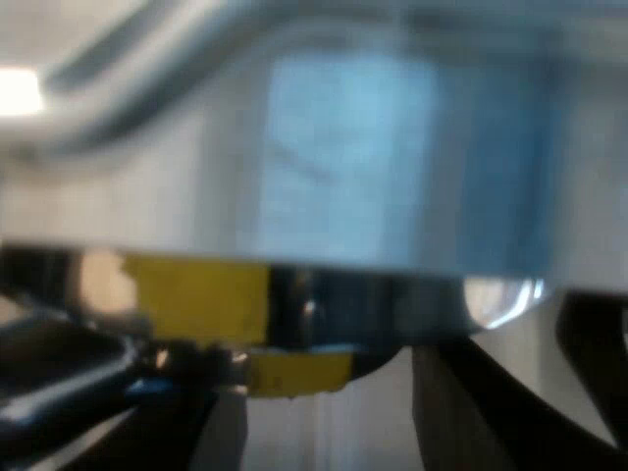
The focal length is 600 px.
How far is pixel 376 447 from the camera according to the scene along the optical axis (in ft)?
0.576

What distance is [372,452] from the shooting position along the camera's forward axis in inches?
6.92

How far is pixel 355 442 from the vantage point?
17.6 cm

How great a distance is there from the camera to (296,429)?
17.4 centimetres

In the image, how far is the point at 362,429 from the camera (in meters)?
0.174
